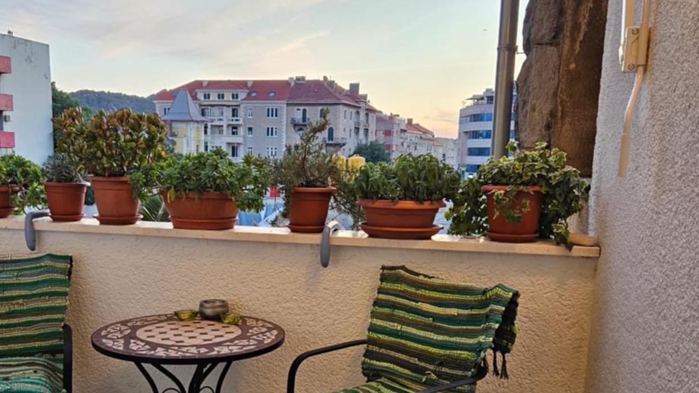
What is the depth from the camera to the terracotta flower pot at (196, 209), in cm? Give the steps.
Edge pixels: (168, 213), (238, 210)
Actual span across the line of sight ≈ 27.6 cm
Apparent span = √((238 − 168)² + (213 − 210)²) = 70 px
Focal length ≈ 690 px
Depth = focal length × actual span ÷ apparent span = 690 × 27.6 ÷ 70 = 272.1 cm
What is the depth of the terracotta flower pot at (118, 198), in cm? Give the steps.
Edge pixels: (115, 177), (115, 225)
Actual span across the line of sight ≈ 19.7 cm
Apparent span = 225 − 177 = 48 px
Depth = focal length × actual span ÷ apparent span = 690 × 19.7 ÷ 48 = 283.2 cm
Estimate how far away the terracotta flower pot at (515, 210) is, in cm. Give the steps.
Edge pixels: (487, 213), (540, 213)
Actual span across the line of sight ≈ 18.9 cm
Apparent span = 540 − 487 = 53 px
Depth = focal length × actual span ÷ apparent span = 690 × 18.9 ÷ 53 = 246.1 cm
